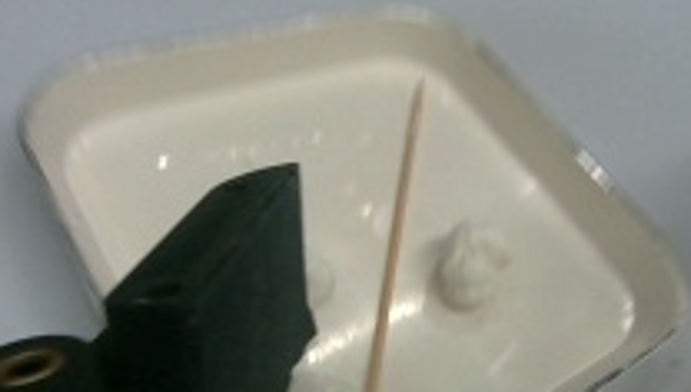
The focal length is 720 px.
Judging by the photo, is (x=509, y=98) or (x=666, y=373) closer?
(x=666, y=373)

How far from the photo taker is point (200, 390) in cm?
7.3

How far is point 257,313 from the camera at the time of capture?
3.35 inches

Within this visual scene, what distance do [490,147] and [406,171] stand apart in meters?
0.035

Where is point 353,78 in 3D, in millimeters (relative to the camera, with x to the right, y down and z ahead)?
(4, -42, 262)

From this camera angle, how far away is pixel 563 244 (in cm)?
22.8

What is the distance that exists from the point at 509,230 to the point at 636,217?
0.041 metres

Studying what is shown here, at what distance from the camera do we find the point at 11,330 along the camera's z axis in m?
0.183

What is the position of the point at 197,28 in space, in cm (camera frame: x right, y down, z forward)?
(-5.0, -5.9, 26.6)

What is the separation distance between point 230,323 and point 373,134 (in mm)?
172

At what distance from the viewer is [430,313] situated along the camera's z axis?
203 mm

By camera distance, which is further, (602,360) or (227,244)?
(602,360)

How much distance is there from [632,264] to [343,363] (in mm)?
98

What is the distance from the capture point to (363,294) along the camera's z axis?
204 mm

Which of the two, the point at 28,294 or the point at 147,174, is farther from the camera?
the point at 147,174

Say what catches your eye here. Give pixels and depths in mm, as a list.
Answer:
- stick (390,280): 207 mm
- tray (200,131): 231 mm

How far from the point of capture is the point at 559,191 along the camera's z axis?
23.7 cm

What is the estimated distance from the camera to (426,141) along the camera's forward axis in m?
0.248
